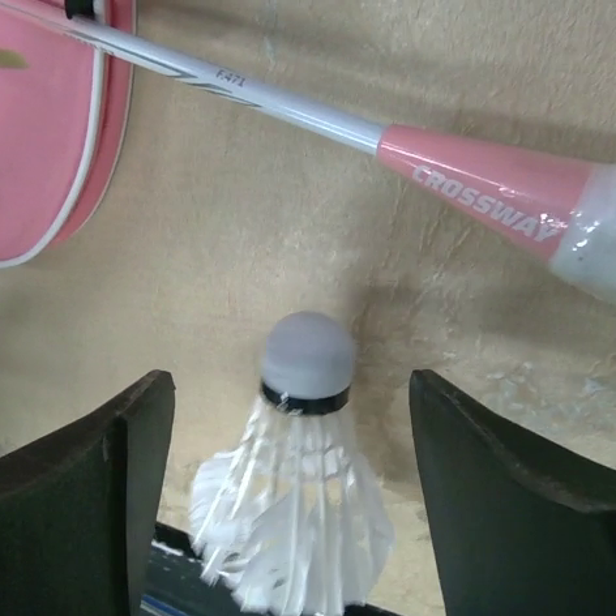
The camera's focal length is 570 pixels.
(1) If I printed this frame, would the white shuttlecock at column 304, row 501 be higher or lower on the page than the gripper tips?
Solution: lower
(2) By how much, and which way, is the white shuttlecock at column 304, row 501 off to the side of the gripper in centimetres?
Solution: right: 0.4
